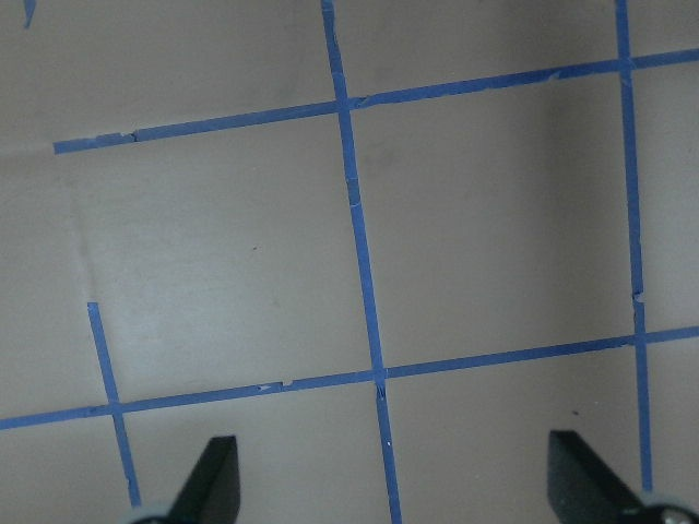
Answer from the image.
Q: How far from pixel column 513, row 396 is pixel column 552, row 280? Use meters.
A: Straight line: 0.114 m.
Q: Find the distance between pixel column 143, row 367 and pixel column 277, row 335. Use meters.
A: 0.128 m
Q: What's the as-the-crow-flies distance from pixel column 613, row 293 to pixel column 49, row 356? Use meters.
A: Roughly 0.514 m.
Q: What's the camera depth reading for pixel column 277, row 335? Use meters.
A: About 0.461 m from the camera.
